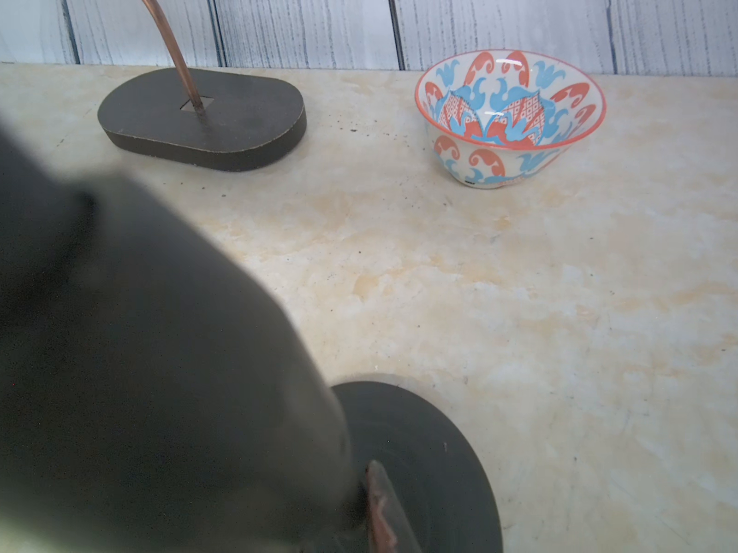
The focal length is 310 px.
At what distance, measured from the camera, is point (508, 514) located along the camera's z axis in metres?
0.140

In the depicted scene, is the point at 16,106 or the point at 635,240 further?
the point at 16,106

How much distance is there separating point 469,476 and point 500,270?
12.2cm

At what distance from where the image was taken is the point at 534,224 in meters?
0.234

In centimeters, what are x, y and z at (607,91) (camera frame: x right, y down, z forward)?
(21.9, -16.0, 32.5)

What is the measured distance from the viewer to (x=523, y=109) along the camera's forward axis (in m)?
0.263

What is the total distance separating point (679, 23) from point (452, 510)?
0.456 m

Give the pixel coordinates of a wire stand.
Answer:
(203, 120)

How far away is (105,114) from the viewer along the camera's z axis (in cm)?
29.2

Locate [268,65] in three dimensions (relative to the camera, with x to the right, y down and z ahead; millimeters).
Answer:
(-135, -259, 412)

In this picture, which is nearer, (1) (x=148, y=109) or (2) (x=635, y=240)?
(2) (x=635, y=240)

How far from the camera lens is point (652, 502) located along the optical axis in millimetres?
145

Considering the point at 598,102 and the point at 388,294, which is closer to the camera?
the point at 388,294

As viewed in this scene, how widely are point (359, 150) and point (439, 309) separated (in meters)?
0.161

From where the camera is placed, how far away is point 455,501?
127 mm

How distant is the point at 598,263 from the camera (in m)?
0.216

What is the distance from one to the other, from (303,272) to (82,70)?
455mm

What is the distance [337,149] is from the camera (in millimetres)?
285
